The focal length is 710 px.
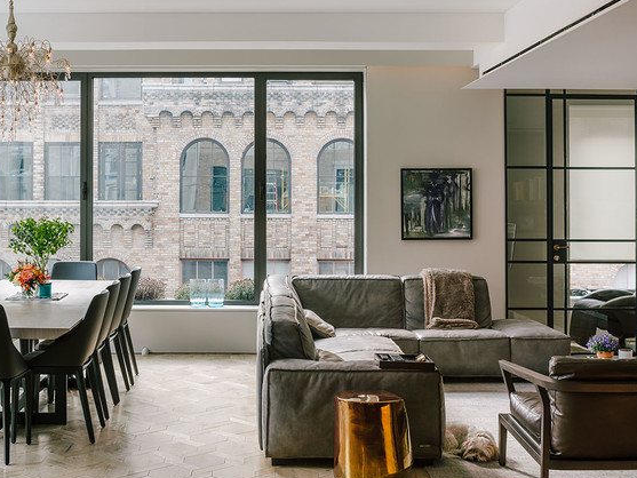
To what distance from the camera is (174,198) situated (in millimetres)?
7314

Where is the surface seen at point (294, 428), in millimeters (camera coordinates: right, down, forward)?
(-130, 1033, 3883)

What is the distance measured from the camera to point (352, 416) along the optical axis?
3601mm

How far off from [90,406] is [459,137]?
423 cm

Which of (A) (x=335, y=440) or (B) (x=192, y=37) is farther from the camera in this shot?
(B) (x=192, y=37)

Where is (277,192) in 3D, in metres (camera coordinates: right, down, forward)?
(-0.42, -0.48, 7.34)

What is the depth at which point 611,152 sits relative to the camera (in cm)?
709

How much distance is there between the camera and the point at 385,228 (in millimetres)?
7116

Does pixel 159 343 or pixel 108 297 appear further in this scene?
pixel 159 343

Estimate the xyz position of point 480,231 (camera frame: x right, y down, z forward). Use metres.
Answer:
(1.63, -0.08, 7.08)

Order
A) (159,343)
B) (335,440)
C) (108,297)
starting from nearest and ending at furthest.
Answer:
1. (335,440)
2. (108,297)
3. (159,343)

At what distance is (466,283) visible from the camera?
645 centimetres

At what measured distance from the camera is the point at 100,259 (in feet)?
24.0

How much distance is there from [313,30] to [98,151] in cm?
273

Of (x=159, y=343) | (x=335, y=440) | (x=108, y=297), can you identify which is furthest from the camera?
(x=159, y=343)

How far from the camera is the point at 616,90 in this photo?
715cm

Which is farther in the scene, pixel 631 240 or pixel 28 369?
pixel 631 240

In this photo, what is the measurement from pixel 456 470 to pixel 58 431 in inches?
99.1

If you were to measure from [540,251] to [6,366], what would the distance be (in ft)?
16.7

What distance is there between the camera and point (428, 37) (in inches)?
234

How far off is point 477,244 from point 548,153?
3.78 ft

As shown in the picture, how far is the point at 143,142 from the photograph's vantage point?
7297 millimetres

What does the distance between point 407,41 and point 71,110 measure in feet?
11.7
